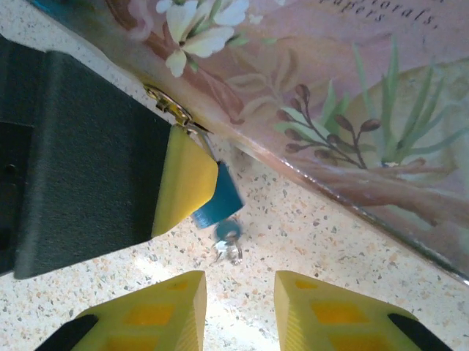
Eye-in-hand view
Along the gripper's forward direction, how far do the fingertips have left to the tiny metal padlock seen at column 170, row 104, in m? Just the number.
0.03

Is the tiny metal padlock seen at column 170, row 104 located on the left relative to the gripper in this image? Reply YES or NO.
YES

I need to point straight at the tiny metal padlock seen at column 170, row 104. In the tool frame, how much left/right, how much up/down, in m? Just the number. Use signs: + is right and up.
[-0.02, 0.05]

